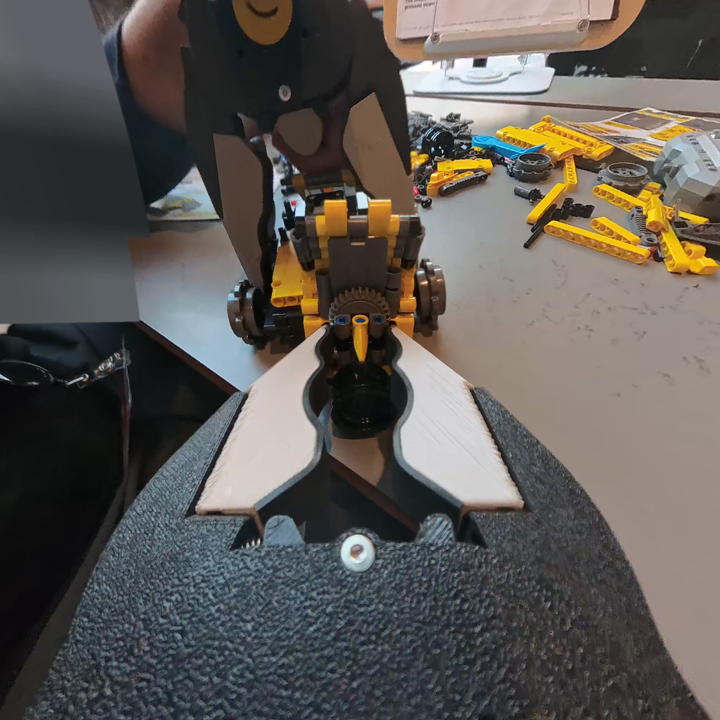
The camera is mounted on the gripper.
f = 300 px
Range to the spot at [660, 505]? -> Approx. 4.9 in.
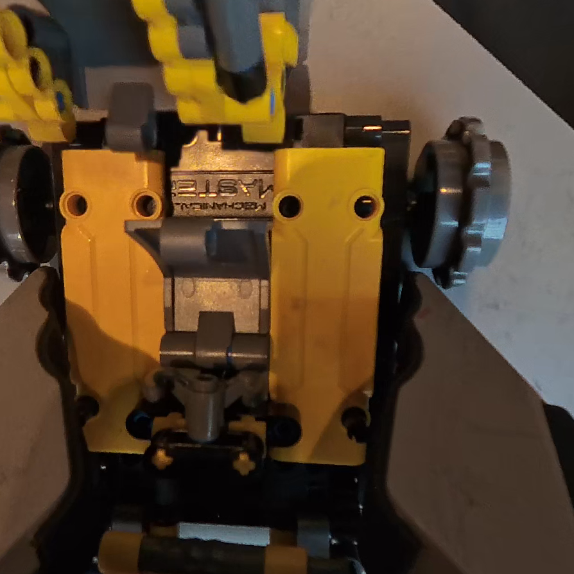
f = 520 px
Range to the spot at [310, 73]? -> Approx. 5.8 in.
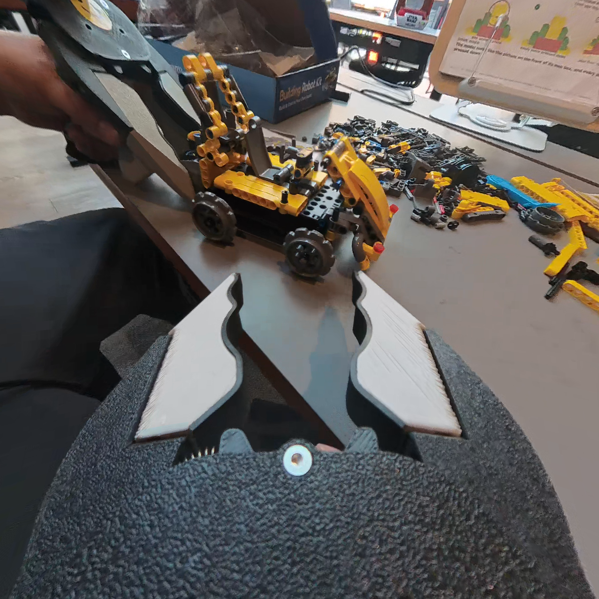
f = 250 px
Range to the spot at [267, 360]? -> Approx. 6.0 in.
